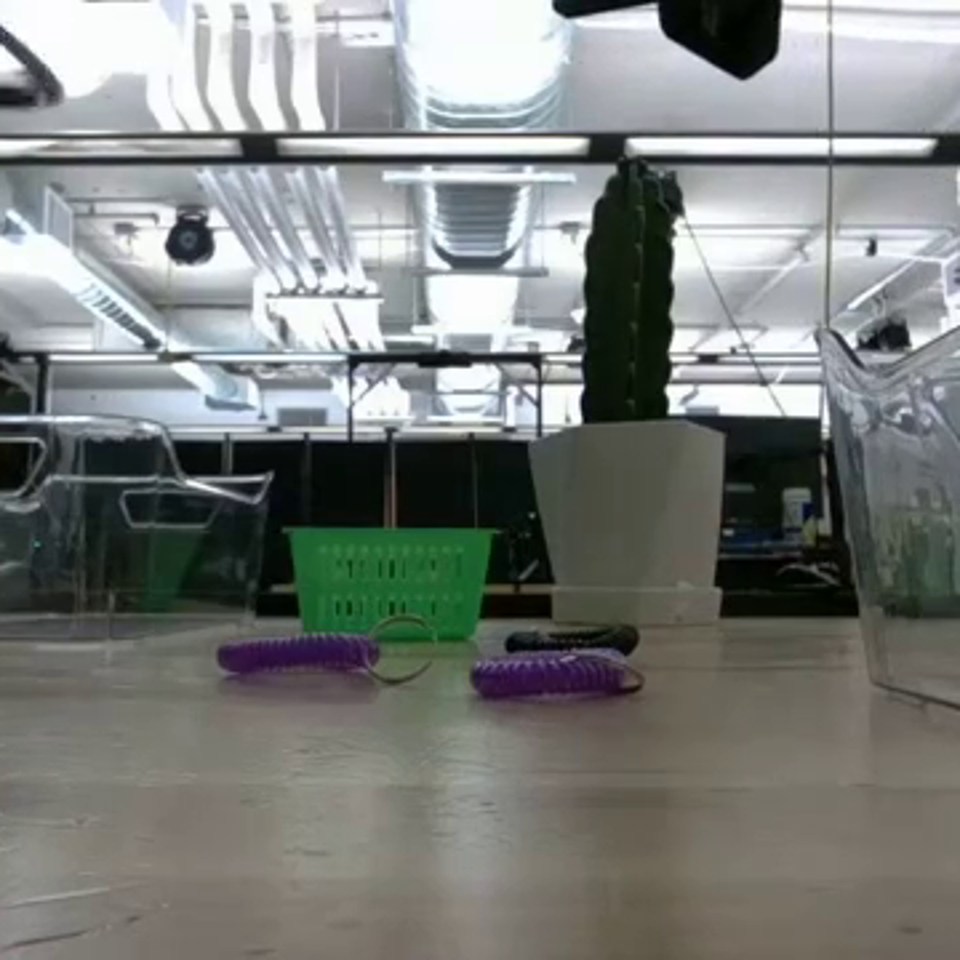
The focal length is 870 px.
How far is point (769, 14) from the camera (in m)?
0.376
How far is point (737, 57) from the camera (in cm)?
40.5
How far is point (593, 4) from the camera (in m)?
0.345
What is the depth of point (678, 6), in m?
0.419
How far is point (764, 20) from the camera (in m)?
0.377
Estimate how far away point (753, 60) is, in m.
0.390
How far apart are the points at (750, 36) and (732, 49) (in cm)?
3.2
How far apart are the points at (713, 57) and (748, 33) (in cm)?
3.1
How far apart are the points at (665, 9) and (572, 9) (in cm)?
9.8
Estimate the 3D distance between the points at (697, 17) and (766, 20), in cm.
5.5
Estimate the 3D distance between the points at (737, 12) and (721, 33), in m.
0.011
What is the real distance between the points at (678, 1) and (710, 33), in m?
0.026
